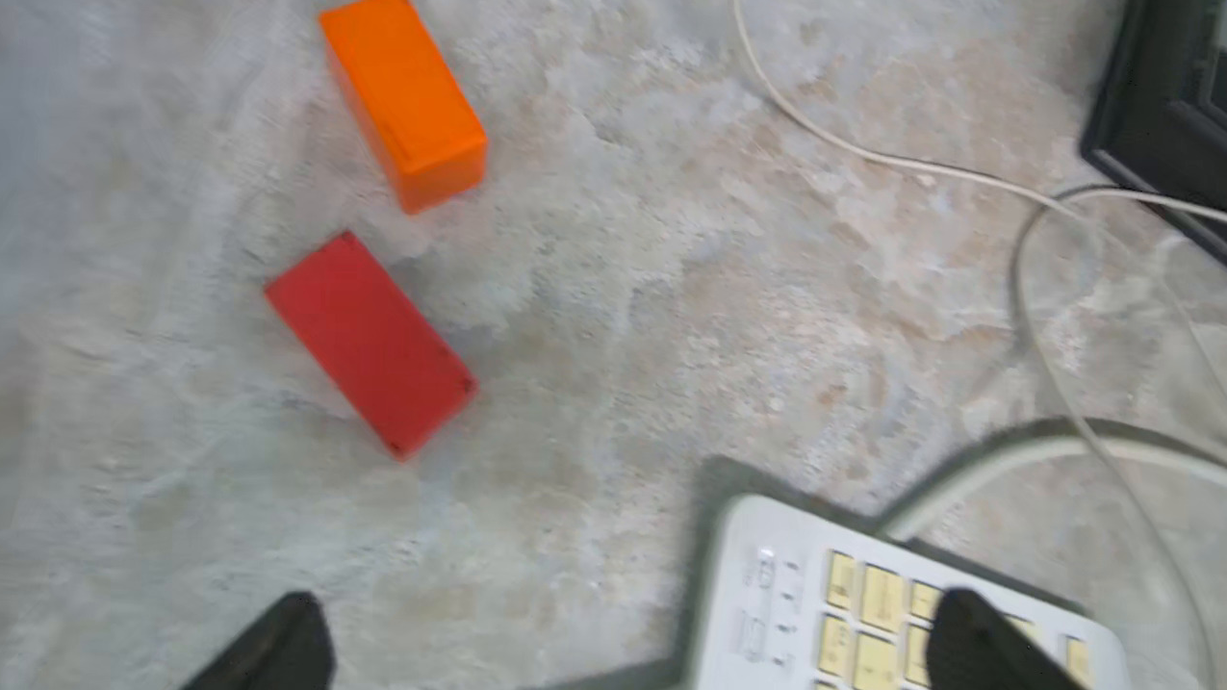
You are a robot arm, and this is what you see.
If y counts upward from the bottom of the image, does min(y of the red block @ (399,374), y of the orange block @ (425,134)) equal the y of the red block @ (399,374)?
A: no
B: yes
B: yes
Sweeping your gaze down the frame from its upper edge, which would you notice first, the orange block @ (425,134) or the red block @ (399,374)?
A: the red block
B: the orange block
B: the orange block
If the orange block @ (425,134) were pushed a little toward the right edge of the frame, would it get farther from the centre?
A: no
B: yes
A: no
